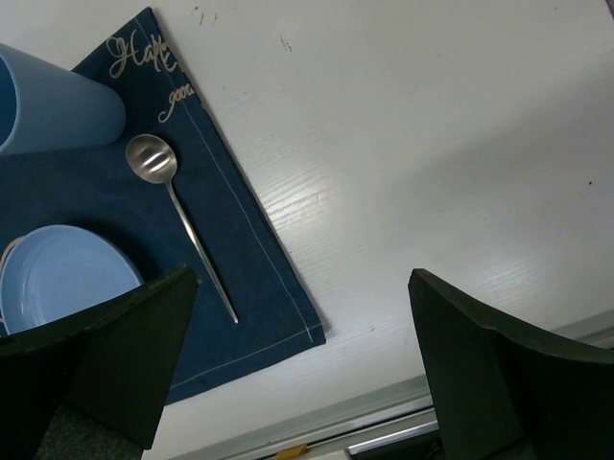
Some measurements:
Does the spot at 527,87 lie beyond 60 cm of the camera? No
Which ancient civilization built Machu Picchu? The Inca
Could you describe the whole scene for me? A white tabletop is seen from above, with a dark blue cloth on the left holding a long metal spoon and two light blue items, one of them shaped like a cup. Part of the cloth has pale cursive lettering on it. Two dark gripper fingers reach in from the bottom corners, and the right side of the table is mostly empty.
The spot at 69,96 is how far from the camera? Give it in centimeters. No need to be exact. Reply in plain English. The spot at 69,96 sits about 30 cm away.
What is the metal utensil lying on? A dark blue cloth
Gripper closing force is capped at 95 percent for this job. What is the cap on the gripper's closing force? 95 percent
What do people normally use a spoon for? Stirring, scooping or eating food
